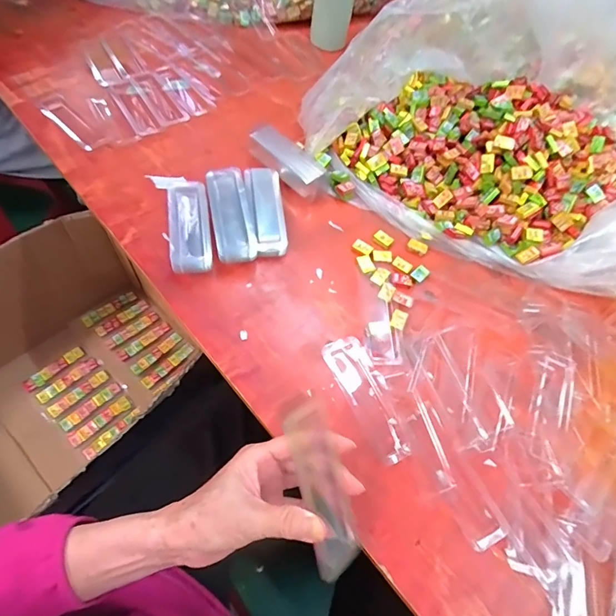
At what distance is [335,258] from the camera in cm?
53.9

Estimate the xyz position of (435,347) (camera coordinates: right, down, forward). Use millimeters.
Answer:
(147, 45, 468)

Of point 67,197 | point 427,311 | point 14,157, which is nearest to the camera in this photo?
point 427,311

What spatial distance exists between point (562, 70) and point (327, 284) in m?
0.555

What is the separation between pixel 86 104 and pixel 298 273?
0.483m

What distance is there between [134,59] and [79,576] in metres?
0.876

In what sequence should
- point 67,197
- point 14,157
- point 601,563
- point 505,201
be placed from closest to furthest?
point 601,563
point 505,201
point 14,157
point 67,197

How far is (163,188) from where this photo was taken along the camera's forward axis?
1.827 ft

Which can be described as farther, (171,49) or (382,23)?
(171,49)

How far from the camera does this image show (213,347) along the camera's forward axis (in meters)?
0.450

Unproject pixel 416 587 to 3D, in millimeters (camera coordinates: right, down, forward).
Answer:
(95, 247, 358)

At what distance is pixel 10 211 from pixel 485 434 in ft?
4.720

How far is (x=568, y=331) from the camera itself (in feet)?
1.647

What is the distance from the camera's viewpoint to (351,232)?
1.852 ft

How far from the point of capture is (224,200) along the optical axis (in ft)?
1.776

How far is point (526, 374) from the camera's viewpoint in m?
0.465

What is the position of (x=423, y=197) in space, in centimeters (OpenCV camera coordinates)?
(17.2, -16.4, 60.2)

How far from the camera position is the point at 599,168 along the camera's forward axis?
24.60 inches

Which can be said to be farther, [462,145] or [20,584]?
[462,145]

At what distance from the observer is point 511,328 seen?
499mm

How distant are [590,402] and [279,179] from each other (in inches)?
18.84

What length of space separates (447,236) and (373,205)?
0.367ft
